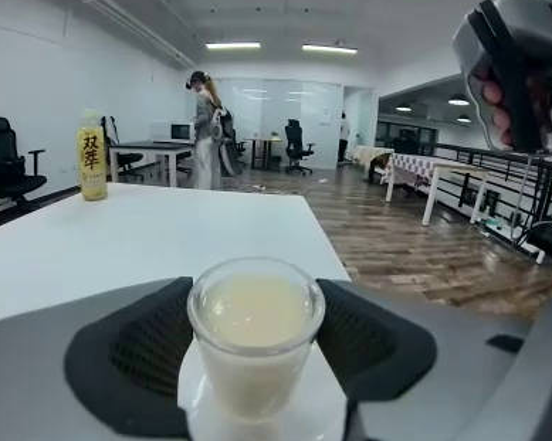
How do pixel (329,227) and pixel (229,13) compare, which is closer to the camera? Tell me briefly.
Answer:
Pixel (329,227), it seems.
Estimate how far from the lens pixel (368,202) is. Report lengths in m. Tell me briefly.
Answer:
Estimated at 3.01 metres.
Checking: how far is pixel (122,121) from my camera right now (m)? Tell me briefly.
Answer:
Estimated at 2.99 metres.
